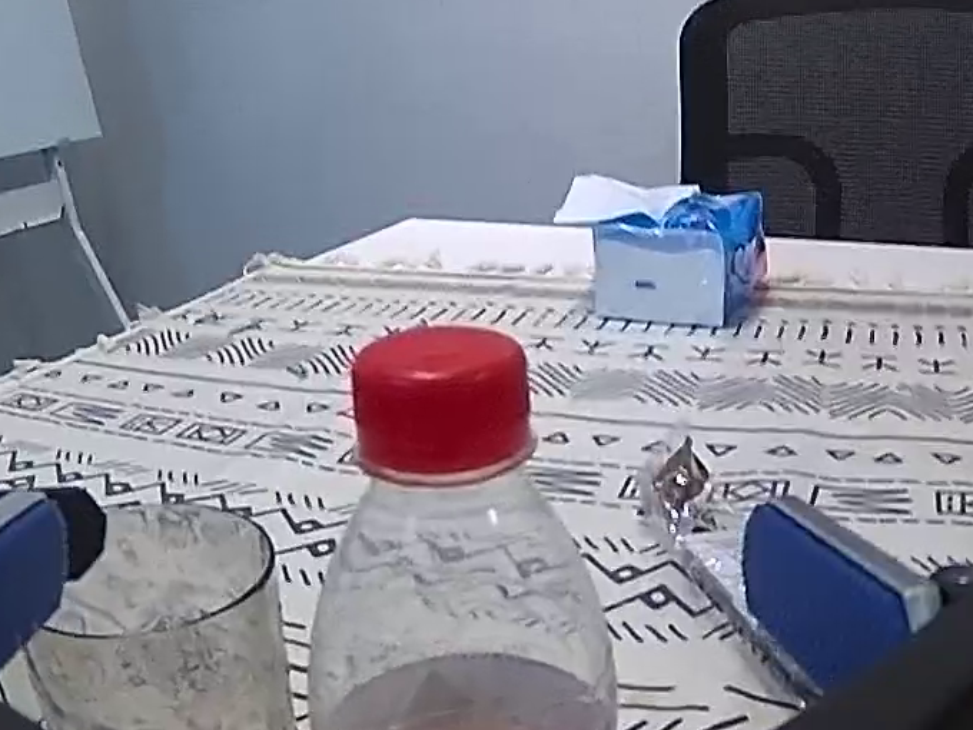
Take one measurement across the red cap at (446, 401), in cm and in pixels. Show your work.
Actual span ≈ 3.2 cm
Edge pixels: (353, 408), (529, 396)
Span in pixels = √((529 − 353)² + (408 − 396)²) = 176 px
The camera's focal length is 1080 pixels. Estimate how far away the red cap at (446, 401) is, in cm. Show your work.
Distance from the camera = focal length × actual span / span in pixels = 1080 × 3.2 / 176 = 19.6 cm
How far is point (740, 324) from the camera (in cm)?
75.3
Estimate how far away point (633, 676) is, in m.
0.369
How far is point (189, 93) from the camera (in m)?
2.295
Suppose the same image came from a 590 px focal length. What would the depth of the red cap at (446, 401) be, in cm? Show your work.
Distance from the camera = focal length × actual span / span in pixels = 590 × 3.2 / 176 = 10.7 cm
